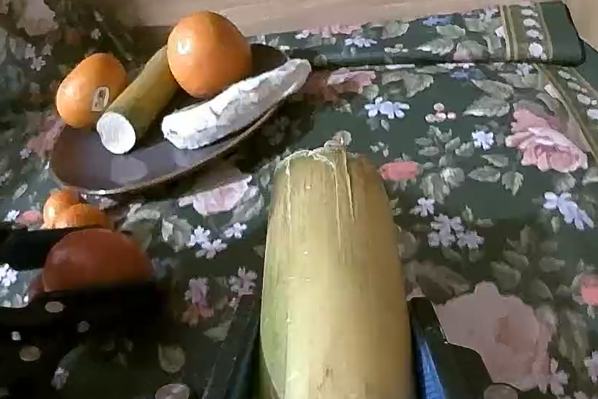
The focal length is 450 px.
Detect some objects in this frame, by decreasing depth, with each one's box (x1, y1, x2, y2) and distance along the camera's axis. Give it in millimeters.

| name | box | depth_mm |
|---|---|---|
| dark plate | [50, 44, 288, 195] | 294 |
| orange fruit | [56, 53, 128, 128] | 291 |
| orange fruit | [167, 12, 252, 99] | 288 |
| green cylindrical vegetable | [96, 48, 178, 154] | 283 |
| white elongated food | [162, 59, 311, 149] | 264 |

